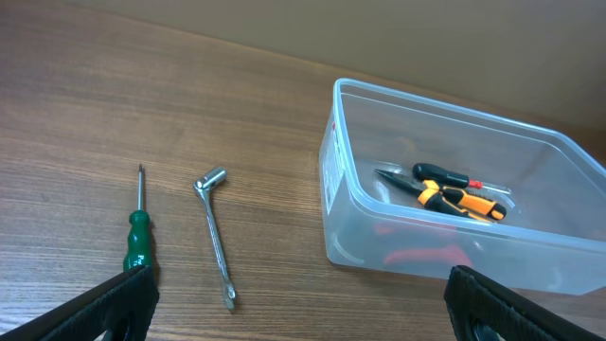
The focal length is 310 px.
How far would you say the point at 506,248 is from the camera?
245mm

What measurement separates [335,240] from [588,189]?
0.305 meters

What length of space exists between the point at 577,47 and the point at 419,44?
1.025 ft

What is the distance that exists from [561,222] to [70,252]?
505 millimetres

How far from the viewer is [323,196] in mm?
320

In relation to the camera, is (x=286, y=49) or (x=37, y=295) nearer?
(x=37, y=295)

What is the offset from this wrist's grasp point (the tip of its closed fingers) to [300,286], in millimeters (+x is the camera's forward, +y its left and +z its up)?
(162, 2, -62)

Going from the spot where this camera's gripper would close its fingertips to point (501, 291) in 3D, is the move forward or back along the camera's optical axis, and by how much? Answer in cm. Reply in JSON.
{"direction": "back", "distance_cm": 2.3}

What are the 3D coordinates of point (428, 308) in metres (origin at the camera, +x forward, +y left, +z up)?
(0.272, -0.111, -0.122)

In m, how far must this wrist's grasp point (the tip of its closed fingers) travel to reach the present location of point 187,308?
0.165

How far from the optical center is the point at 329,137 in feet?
1.062

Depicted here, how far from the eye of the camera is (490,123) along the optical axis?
14.49 inches

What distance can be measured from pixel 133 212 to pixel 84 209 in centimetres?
4.4

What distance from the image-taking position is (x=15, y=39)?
407 mm

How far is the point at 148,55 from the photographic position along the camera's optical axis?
46.2 centimetres

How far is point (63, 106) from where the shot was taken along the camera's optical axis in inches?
13.37

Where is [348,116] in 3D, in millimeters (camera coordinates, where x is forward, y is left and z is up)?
(355, -52, 64)

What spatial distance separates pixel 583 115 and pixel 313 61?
64.5 centimetres

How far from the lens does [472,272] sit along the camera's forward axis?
84mm

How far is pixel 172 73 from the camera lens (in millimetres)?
445

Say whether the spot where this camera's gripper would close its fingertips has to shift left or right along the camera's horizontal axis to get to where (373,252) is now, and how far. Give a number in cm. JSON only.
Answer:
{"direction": "right", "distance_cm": 5.9}

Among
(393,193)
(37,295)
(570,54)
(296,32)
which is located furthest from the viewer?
(570,54)

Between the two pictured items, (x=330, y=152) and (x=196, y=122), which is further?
(x=196, y=122)

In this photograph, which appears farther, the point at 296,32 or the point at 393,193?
the point at 296,32

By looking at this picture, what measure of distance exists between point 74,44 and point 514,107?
84.3cm

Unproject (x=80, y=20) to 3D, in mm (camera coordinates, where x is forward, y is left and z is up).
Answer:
(488, 359, 243)

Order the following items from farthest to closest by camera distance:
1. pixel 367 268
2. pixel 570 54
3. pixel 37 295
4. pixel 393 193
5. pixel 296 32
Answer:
pixel 570 54
pixel 296 32
pixel 393 193
pixel 367 268
pixel 37 295
